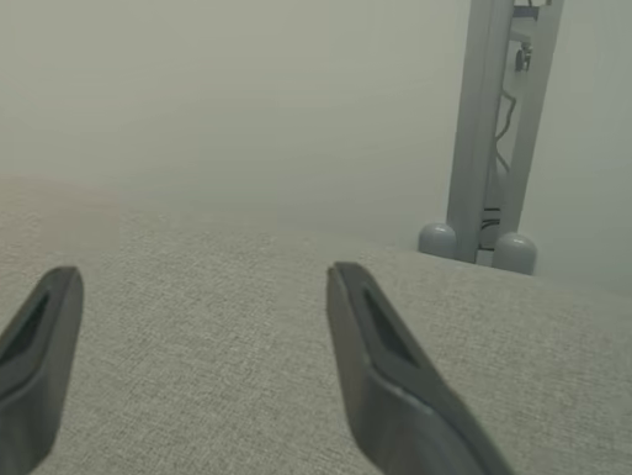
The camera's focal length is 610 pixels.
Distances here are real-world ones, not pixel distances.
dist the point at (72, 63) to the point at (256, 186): 0.324m.
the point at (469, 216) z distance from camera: 0.697m.
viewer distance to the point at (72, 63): 0.814m.
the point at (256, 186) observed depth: 0.787m.
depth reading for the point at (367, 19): 0.630m.
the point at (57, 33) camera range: 0.801m.
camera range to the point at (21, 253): 0.396m.
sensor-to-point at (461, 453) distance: 0.075m.
